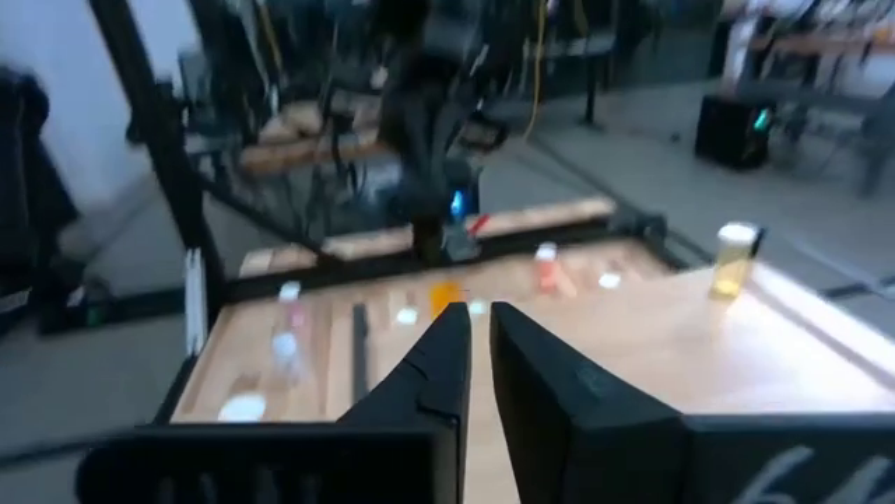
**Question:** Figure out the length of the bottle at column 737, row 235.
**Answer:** 0.070 m

